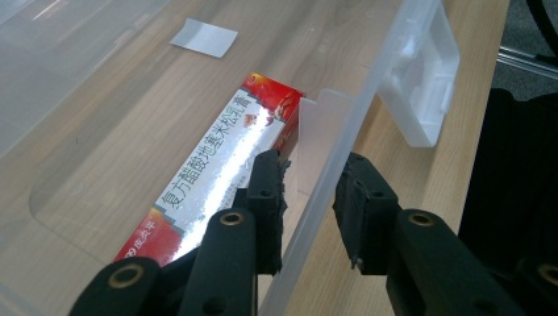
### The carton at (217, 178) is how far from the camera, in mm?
153

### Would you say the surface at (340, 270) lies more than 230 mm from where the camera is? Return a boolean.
False

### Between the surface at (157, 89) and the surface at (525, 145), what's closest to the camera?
surface at (157, 89)

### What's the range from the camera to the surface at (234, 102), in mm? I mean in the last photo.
176

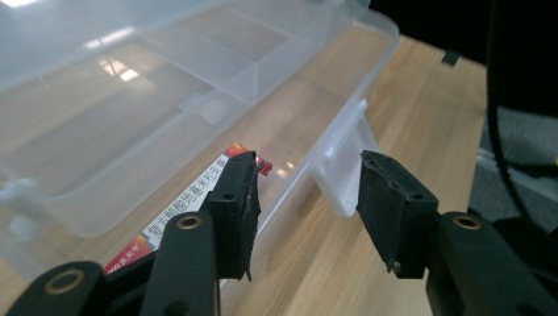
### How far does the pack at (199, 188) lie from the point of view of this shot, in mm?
236

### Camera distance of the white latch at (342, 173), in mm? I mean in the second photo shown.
200

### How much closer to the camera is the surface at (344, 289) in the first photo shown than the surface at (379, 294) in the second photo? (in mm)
63

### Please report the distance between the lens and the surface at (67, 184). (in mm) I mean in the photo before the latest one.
184

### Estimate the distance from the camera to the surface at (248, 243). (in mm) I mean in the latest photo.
83

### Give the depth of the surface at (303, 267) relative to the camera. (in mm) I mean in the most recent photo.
219

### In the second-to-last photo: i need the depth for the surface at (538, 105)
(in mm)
270

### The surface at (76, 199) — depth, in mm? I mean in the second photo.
216

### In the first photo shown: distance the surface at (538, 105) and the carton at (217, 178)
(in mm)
311

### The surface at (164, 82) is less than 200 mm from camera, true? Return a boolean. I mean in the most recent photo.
False

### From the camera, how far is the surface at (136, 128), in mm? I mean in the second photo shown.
291

